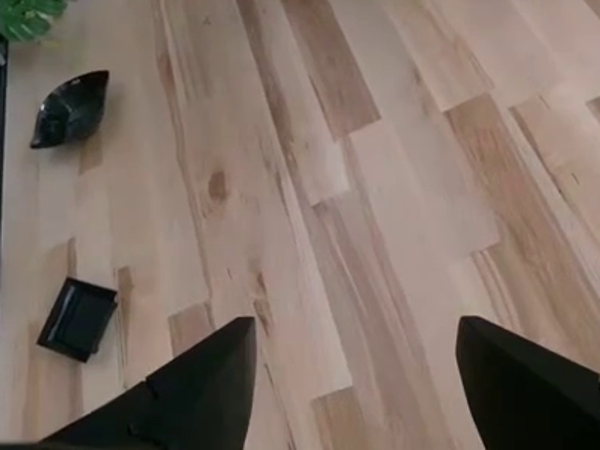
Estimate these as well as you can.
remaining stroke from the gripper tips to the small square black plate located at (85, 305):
27.6 centimetres
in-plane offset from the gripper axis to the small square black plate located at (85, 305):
left 20.9 centimetres; down 13.5 centimetres
